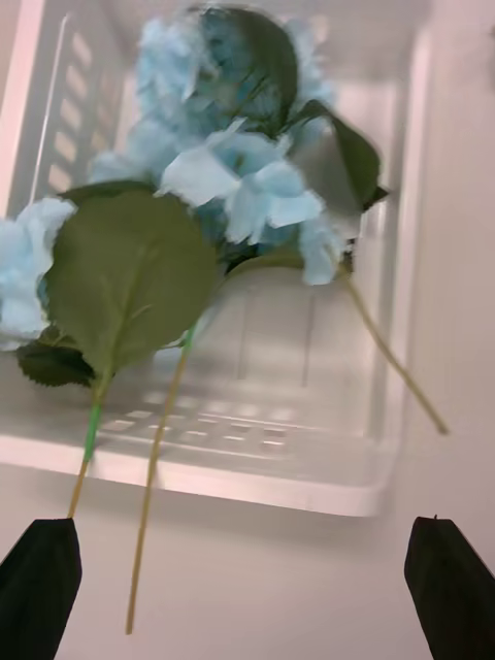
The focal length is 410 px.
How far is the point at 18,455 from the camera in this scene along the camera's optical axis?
217 mm

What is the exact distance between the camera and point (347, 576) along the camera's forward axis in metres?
0.305

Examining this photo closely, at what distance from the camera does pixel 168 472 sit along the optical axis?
0.675ft

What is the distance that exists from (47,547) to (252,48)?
10.54 inches

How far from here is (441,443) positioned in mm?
310

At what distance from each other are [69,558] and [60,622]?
13 mm

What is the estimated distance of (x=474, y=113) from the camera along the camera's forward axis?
33.5 cm

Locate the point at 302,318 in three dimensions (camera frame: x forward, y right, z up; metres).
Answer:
(0.319, 0.045, 0.010)

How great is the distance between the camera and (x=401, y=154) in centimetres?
31.9

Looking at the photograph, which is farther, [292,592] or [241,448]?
[292,592]

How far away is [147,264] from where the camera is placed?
7.89 inches

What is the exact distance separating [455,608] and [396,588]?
0.265 metres

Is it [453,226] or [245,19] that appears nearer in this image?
[245,19]

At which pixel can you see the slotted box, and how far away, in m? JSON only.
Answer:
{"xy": [310, 484], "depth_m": 0.201}

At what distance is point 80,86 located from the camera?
29.7cm

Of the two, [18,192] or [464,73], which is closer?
[18,192]

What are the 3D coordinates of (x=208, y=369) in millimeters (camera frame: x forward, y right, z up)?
(321, -29, -31)
